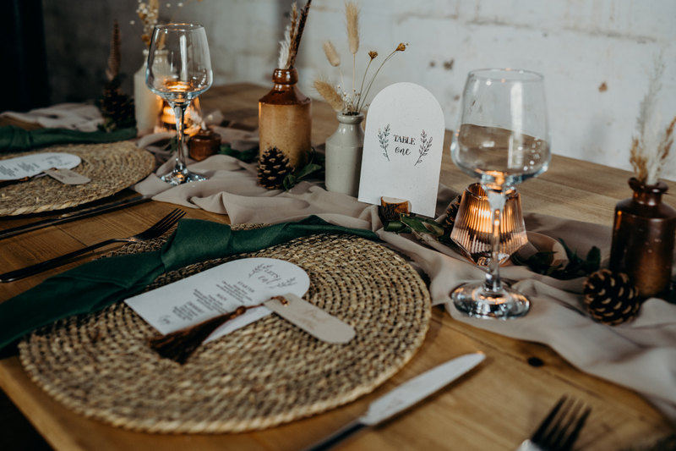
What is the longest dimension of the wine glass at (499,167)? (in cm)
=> 23 cm.
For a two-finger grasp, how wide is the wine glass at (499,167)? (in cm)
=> 8 cm.
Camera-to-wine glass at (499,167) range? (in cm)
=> 69 cm.
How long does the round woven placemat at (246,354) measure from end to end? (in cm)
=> 33 cm.
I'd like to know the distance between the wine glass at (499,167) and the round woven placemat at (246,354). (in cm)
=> 28 cm.
